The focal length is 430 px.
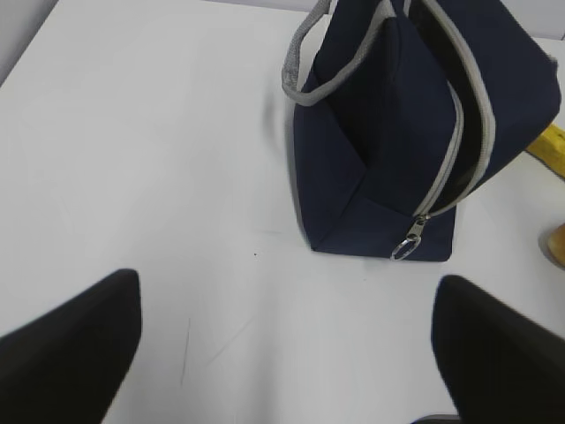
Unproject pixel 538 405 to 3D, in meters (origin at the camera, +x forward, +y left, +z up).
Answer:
(0.068, -0.040, -0.032)

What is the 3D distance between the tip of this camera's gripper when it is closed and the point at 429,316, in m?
0.036

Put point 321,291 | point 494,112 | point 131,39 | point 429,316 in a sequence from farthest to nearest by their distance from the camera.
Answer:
point 131,39, point 321,291, point 494,112, point 429,316

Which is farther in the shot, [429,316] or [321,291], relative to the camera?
[321,291]

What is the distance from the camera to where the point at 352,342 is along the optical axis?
0.358 m

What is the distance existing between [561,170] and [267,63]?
1.238ft

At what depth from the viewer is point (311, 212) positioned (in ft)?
1.320

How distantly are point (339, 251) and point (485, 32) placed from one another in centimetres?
20.8

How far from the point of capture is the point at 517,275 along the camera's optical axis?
412 millimetres

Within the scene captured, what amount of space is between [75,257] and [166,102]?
0.220m

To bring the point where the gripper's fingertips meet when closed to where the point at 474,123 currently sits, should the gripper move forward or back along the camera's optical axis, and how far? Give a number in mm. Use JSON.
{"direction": "forward", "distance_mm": 156}

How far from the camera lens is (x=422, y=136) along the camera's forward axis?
28.0 cm

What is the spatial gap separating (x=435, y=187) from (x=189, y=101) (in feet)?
1.091

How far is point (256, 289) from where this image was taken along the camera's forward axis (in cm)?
38.1

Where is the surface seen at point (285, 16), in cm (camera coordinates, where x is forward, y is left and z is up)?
(67.0, -0.5, 27.8)

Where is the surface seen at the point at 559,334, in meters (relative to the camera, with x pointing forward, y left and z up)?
(0.377, -0.238, -0.118)

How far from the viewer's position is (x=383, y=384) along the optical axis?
340 mm

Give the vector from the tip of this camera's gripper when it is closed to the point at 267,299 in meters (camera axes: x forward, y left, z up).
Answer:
(0.255, 0.016, -0.056)

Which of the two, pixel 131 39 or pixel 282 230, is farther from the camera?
pixel 131 39

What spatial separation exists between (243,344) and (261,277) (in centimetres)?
6.2

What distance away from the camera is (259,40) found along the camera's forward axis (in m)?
0.624

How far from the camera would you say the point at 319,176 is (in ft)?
1.259

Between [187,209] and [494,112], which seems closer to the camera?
[494,112]

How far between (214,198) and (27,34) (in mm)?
373

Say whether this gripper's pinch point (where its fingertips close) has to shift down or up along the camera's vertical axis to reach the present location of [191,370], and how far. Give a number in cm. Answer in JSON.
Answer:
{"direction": "down", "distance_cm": 10.1}

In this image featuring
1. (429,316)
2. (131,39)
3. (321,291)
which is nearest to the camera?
(429,316)

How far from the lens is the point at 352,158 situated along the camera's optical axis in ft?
1.085
